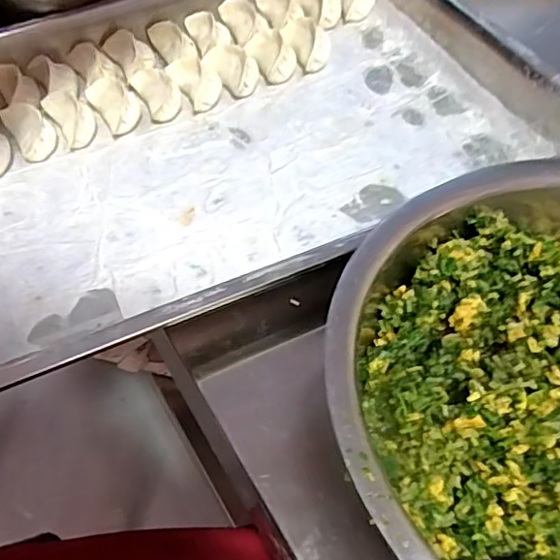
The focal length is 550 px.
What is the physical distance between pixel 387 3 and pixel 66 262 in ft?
1.28

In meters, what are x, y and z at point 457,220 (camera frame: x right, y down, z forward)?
(0.099, -0.032, 0.356)

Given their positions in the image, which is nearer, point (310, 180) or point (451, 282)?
point (451, 282)

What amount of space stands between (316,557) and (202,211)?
25.7cm

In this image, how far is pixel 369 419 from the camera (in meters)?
0.28

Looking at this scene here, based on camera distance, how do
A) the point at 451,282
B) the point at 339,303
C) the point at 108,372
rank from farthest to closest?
1. the point at 108,372
2. the point at 451,282
3. the point at 339,303

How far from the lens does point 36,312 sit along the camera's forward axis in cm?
36.0

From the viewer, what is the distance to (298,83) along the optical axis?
0.53m

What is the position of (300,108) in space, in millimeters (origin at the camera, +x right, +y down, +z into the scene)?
(11, -143, 504)

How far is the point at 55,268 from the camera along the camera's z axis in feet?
1.25

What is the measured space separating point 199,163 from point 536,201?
0.24m

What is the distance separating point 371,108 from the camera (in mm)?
509

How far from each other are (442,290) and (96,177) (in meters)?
0.28

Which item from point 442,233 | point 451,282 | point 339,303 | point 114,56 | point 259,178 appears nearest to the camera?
point 339,303

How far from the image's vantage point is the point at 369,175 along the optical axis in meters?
0.46

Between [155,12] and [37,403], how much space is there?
67.5 centimetres

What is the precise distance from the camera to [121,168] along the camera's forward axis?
0.45 m

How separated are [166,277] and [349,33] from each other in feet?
1.05

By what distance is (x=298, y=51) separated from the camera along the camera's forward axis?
1.736 ft

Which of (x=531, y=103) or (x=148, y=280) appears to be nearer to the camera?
(x=148, y=280)

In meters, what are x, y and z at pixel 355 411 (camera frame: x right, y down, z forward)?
(0.032, 0.062, 0.259)

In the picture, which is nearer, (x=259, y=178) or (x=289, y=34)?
(x=259, y=178)

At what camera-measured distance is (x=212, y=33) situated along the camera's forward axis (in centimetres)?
52.2
